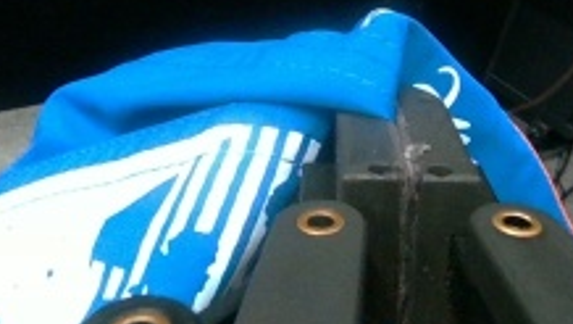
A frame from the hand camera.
Where along the depth axis is the spot at pixel x=563, y=127, counting from the camera (metres)? A rough figure will do.
Roughly 1.6 m from the viewpoint.

What distance separates the spot at pixel x=216, y=30 from the camera (metres)? A rough figure will do.
About 1.4 m.

distance camera the spot at pixel x=440, y=25
Answer in metres. A rough figure will do.
Roughly 1.5 m from the viewpoint.

Is the spot at pixel x=413, y=227 in excess of 0.2 m from the lens? Write 1 for yes and 0 for no.
0

Depth of the spot at pixel x=19, y=127 from the viewer (metres)? A rough figure will do.
That's 1.5 m.

Now find how far the spot at pixel x=413, y=227 is from the spot at pixel x=216, y=30. Answer in metres. A rough figure will do.
It comes to 1.4 m.

Need depth of the spot at pixel x=27, y=67 from the camera. Answer in metres. A rough figure will do.
1.3 m or so.

How far is the spot at pixel x=27, y=67 from the spot at pixel x=563, y=127 (metres)? A rough figure will do.
Approximately 1.4 m.

